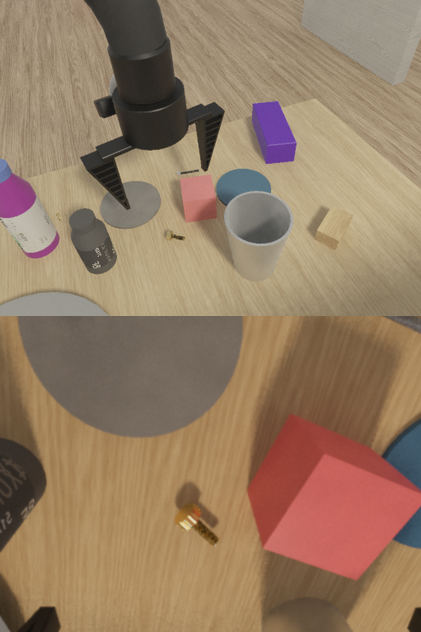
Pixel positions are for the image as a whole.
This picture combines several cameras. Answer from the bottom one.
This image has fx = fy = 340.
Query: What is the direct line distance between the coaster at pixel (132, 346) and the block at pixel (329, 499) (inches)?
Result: Close to 4.0 in.
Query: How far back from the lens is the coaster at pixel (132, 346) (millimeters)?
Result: I'd estimate 142 mm.
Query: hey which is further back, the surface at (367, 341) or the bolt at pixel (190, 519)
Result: The more distant is the bolt at pixel (190, 519).
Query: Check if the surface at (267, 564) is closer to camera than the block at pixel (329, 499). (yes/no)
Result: no
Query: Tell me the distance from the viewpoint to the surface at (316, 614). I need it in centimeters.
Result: Depth: 21.1 cm.
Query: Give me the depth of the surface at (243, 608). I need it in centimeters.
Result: 22.7 cm, roughly.
